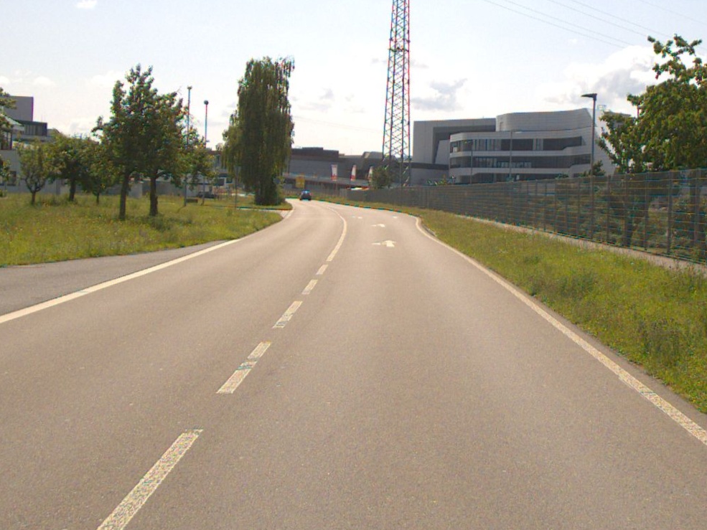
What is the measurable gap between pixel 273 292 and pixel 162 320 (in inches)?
164

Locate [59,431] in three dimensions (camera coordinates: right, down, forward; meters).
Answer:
(-1.89, 1.02, 7.70)

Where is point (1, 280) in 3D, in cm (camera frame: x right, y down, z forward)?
(-604, 25, 2041)

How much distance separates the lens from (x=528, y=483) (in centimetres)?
634

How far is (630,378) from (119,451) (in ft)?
15.1

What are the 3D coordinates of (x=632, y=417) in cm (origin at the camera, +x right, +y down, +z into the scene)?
(195, 101, 806)

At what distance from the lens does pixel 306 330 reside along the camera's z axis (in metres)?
13.1

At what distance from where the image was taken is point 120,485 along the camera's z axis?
6.44m

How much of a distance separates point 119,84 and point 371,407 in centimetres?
3911

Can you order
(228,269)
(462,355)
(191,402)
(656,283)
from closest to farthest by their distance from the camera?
(191,402) → (462,355) → (656,283) → (228,269)

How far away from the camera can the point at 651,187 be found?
31.6m

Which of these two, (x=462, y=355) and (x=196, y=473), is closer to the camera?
(x=196, y=473)

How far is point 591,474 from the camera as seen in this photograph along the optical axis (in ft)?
21.2

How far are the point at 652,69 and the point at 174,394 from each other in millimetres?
26823

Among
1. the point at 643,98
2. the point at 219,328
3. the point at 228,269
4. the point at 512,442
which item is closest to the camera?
the point at 512,442

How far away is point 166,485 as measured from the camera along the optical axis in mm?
6344

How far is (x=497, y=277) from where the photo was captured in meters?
21.4

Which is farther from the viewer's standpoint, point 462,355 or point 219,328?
point 219,328

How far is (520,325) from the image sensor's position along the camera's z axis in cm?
1376

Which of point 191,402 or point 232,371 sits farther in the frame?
point 232,371

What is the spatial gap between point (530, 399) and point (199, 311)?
24.4ft

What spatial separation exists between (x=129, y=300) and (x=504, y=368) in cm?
797

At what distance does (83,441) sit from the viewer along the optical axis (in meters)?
7.31
